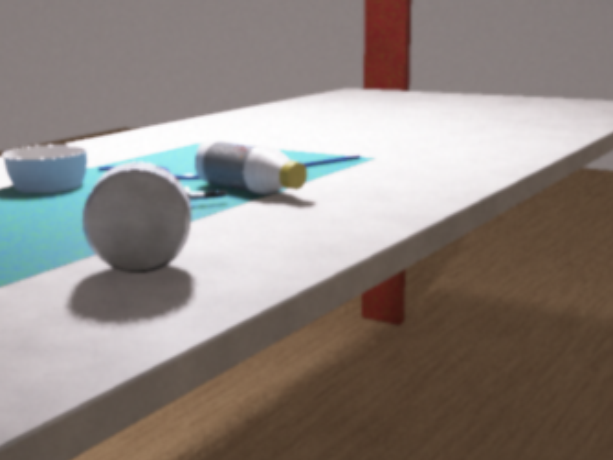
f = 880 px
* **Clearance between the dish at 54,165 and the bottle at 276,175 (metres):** 0.128 m
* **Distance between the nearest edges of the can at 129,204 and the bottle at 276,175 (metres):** 0.220 m
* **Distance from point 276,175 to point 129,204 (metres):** 0.279 m
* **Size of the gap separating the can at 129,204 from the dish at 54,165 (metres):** 0.293 m
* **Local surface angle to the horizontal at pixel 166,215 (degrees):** 90 deg
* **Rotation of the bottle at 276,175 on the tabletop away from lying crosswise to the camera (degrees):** 43 deg
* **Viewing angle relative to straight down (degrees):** 75 deg
